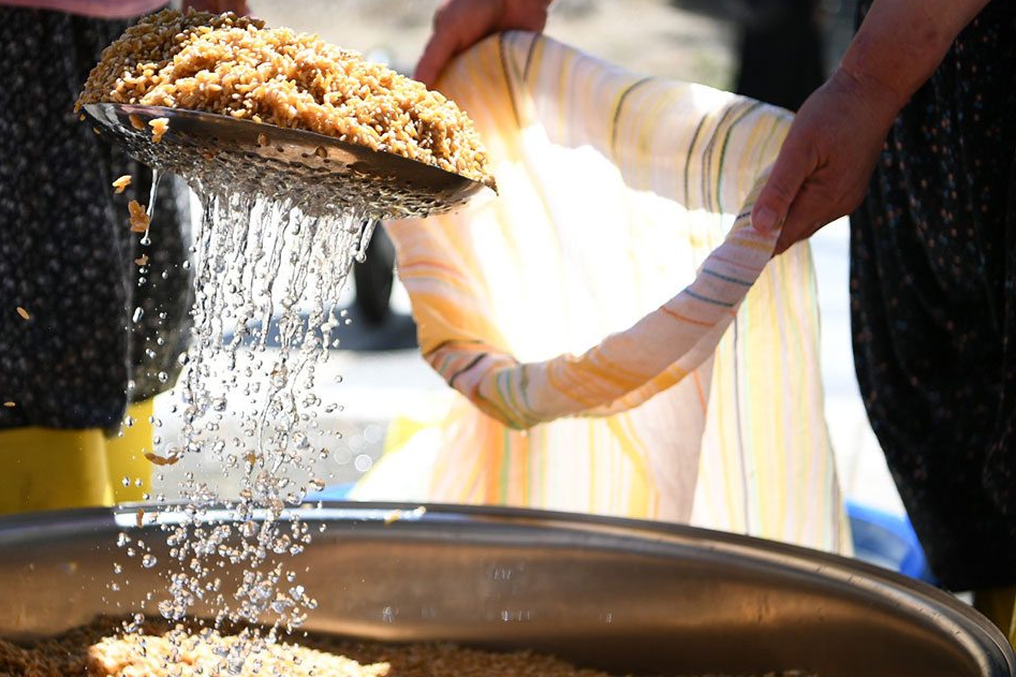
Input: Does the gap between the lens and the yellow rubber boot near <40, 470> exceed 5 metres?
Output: no
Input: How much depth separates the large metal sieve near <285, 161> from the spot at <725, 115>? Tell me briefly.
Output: I'd say 0.37 metres.
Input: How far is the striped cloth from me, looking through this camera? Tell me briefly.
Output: 2.12 metres or so.
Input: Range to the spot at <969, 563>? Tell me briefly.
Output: Close to 2.07 metres.
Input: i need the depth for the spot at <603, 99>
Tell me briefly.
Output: The spot at <603, 99> sits about 2.10 metres away.
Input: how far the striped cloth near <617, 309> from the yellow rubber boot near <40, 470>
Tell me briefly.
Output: Looks like 0.60 metres.
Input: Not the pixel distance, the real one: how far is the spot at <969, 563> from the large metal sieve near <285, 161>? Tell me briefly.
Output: My estimate is 0.85 metres.
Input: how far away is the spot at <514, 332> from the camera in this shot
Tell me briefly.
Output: I'd estimate 2.17 metres.
